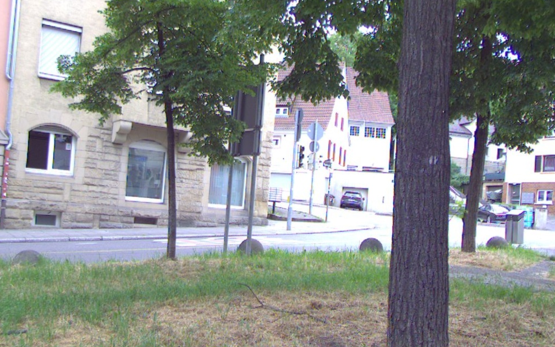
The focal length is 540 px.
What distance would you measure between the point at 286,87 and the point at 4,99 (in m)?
13.1

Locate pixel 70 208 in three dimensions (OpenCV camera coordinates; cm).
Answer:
(-679, 110, 1704)

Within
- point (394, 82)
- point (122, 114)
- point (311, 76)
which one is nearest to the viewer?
point (394, 82)

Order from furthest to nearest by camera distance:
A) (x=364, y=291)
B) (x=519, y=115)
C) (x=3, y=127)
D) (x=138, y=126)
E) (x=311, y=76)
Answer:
1. (x=138, y=126)
2. (x=3, y=127)
3. (x=519, y=115)
4. (x=364, y=291)
5. (x=311, y=76)

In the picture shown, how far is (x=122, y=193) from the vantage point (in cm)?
1852

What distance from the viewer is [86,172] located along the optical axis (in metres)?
17.4

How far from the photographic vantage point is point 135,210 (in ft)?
60.4

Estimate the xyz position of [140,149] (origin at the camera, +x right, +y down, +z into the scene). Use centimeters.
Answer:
(-502, -86, 1938)

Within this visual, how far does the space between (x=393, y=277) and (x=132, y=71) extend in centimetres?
597

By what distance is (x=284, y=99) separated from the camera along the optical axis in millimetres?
6352

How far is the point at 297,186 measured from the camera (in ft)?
157

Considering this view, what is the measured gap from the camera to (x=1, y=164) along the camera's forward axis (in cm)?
1568

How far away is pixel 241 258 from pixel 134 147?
11.9m

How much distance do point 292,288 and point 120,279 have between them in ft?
6.62

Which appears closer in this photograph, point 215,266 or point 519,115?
point 215,266

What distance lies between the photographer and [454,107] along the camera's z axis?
1167 cm

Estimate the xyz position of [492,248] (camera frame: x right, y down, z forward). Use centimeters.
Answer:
(478, 164, 1284)

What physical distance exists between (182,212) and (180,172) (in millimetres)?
1395

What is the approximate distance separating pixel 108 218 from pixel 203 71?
11787 mm

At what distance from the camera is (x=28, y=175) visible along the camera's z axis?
16.3 m

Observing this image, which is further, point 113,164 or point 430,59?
point 113,164

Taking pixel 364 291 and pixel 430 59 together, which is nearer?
pixel 430 59

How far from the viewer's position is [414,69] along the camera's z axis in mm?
4153
